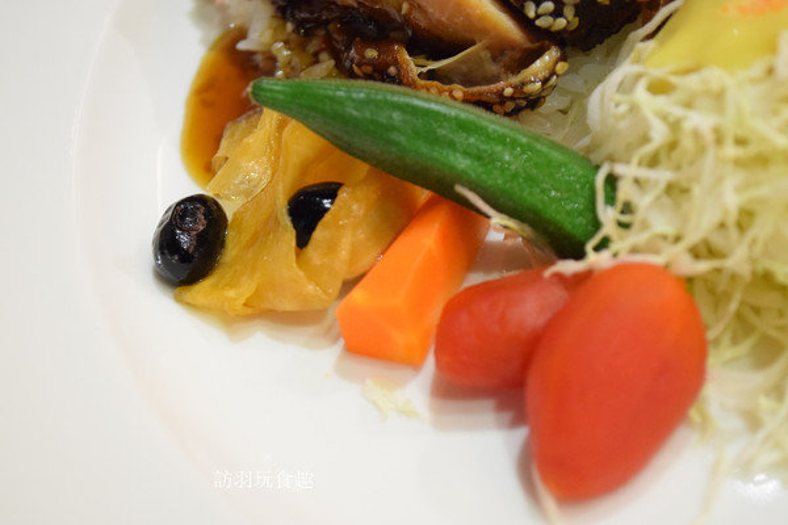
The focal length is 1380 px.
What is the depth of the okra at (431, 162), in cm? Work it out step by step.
Opposite edges: (261, 78), (592, 239)
Actual span ≈ 7.1 cm
Span in the image = √((592 − 261)² + (239 − 78)²) = 368 px
Depth = focal length × actual span ÷ span in the image = 1380 × 7.1 ÷ 368 = 26.6 cm
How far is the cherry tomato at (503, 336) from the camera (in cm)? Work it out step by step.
Opposite edges: (540, 267), (464, 388)
Actual span ≈ 2.6 cm
Span in the image = √((540 − 464)² + (388 − 267)²) = 143 px
Depth = focal length × actual span ÷ span in the image = 1380 × 2.6 ÷ 143 = 25.1 cm
